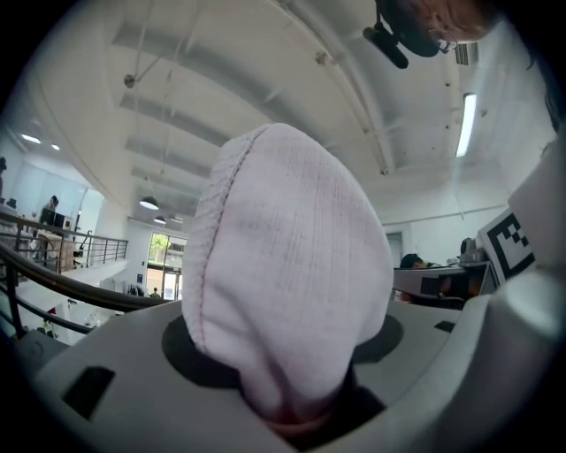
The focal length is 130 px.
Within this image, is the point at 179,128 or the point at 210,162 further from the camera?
the point at 210,162

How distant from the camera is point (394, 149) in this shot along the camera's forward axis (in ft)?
6.917

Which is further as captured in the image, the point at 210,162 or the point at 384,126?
the point at 210,162

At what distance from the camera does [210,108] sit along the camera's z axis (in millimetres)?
1828

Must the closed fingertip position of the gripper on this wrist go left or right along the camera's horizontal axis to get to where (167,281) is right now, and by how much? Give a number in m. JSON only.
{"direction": "left", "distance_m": 5.676}

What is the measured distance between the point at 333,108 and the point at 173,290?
341.71 inches

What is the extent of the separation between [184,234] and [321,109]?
654.9cm

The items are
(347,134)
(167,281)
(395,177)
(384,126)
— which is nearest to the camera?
(384,126)

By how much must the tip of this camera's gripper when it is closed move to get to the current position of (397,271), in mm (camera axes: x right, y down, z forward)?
(142, 10, 31)

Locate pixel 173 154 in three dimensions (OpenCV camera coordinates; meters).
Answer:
(-3.014, -1.882, 2.747)

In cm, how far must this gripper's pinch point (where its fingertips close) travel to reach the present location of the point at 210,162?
412.4

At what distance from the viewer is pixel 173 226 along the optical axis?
477.4 centimetres

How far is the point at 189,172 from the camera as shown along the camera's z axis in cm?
322.0

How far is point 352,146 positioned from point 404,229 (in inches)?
133.14

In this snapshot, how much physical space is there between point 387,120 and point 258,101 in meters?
2.222

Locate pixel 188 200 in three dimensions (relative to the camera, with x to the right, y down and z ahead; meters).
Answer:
(-3.719, -0.902, 4.468)

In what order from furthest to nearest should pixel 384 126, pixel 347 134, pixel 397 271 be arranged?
1. pixel 347 134
2. pixel 384 126
3. pixel 397 271

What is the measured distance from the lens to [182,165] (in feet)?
9.917

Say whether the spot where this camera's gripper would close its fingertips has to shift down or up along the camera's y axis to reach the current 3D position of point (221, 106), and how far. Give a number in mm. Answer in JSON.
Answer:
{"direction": "up", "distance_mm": 2186}

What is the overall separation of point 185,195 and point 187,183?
79.8cm

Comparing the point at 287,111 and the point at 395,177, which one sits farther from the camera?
the point at 395,177

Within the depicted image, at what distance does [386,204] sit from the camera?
2.750 metres

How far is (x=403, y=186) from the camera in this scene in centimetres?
251.7

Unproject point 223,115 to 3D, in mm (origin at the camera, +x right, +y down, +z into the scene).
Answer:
(-1190, -2092, 2016)

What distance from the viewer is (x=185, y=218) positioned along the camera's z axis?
197.93 inches

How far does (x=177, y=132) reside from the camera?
2135 millimetres

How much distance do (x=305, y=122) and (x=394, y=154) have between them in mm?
2062
